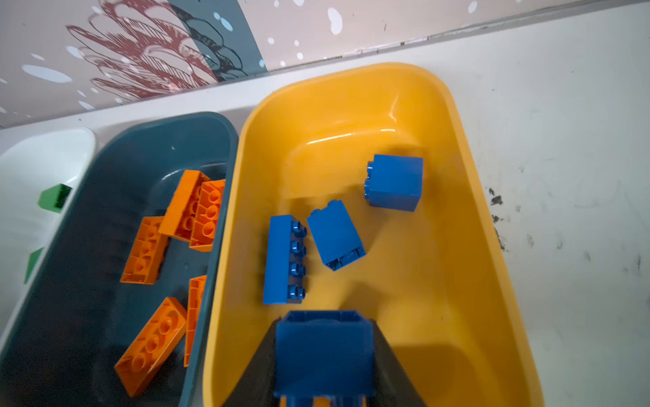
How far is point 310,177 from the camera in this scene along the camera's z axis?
0.758ft

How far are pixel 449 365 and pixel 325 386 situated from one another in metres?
0.127

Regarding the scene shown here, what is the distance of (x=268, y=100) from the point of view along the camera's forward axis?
198 mm

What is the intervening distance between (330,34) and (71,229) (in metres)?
0.344

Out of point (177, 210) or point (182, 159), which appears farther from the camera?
point (182, 159)

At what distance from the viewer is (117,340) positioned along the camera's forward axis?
0.702 feet

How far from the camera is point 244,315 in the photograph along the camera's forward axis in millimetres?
158

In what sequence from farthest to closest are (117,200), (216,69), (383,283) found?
(216,69), (117,200), (383,283)

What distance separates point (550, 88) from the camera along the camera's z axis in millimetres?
213

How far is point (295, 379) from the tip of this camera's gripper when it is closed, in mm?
24

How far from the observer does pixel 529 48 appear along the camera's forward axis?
0.234 meters

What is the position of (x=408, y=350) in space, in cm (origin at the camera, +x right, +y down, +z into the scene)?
(6.0, 10.0, 16.1)

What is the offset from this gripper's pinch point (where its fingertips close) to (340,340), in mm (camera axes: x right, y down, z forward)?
(6, -8, -21)

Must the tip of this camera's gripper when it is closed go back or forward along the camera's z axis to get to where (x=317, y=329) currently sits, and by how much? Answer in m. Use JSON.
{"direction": "back", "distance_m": 0.020}

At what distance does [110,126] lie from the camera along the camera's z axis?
14.04 inches

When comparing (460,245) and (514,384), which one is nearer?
(514,384)

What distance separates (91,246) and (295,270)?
203 millimetres

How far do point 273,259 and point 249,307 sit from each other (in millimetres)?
35

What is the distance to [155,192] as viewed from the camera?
0.269m

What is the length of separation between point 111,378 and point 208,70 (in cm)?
37.1

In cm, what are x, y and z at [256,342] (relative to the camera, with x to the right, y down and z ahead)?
(-4.9, 9.8, 16.6)

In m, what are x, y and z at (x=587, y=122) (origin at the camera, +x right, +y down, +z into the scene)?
(0.225, -0.062, 0.194)

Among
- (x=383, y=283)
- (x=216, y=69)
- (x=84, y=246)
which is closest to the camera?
(x=383, y=283)

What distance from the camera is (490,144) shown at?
0.207 m

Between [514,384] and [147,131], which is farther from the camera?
[147,131]

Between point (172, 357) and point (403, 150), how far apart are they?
0.886 feet

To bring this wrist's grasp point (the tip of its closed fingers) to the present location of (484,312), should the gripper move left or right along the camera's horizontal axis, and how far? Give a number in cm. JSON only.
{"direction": "right", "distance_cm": 9.1}
